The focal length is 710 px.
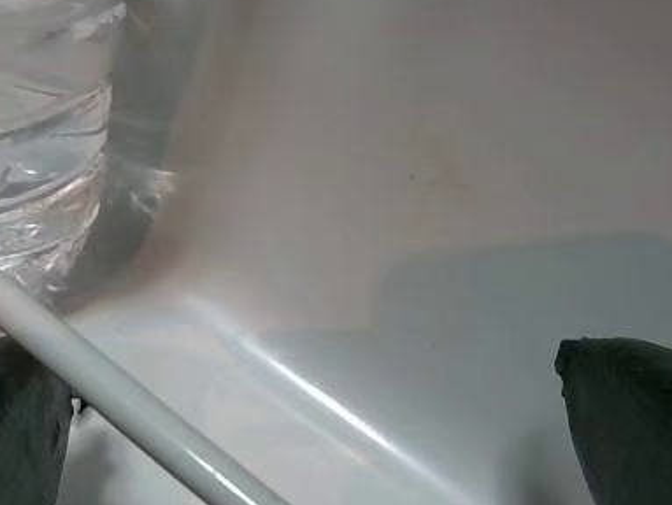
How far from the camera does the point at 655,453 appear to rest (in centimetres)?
8.2

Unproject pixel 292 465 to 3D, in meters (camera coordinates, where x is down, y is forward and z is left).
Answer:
(0.043, 0.140, 0.009)

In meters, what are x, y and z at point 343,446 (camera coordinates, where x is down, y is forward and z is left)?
(0.040, 0.147, -0.001)

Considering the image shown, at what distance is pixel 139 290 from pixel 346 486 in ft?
0.21

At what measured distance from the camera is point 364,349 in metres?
0.15

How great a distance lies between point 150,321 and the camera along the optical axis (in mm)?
157

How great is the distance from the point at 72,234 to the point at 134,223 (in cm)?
1.7

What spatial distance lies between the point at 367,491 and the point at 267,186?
69mm

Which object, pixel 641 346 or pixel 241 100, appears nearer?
pixel 641 346

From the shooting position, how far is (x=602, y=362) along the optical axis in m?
0.10

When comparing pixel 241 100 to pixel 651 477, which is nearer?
pixel 651 477

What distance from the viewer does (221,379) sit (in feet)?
0.49

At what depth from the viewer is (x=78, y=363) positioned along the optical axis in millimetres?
77

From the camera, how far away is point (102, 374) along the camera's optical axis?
0.253 ft

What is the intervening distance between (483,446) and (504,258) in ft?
0.13

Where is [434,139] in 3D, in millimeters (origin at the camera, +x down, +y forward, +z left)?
(-23, 148, -20)

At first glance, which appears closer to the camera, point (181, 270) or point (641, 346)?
point (641, 346)

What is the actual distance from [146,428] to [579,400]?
6.1 cm

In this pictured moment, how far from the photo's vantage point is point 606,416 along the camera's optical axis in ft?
0.31

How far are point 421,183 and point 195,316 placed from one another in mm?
60

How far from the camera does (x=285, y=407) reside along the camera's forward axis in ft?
0.49
